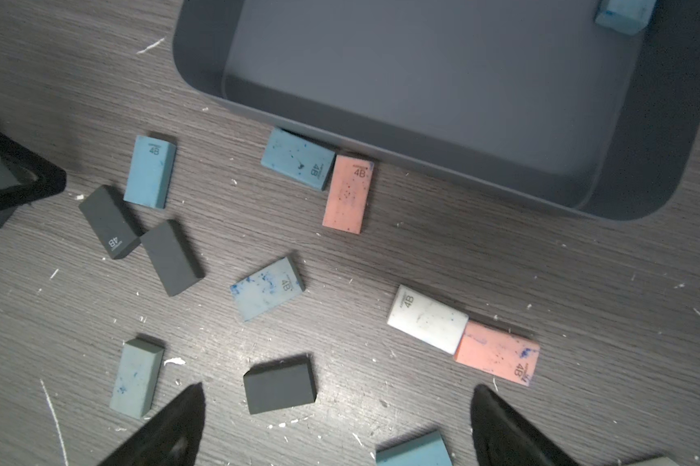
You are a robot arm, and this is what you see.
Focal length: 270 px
> Before approaching the storage box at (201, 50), how far must I move horizontally and vertically to be lined up, in centimeters? Answer in JSON. Positive means right and down.
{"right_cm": -9.0, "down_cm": -11.0}
> How far forward of the tool tip is the storage box, along the tool axis, in centimeters? Answer in JSON.
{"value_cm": 13.6}
> From the tips of the fingers, how far forward along the approach axis is the black eraser, in centimeters? Answer in JSON.
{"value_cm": 5.6}
> Left or right of the gripper: the black eraser? Answer in JSON.
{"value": "left"}
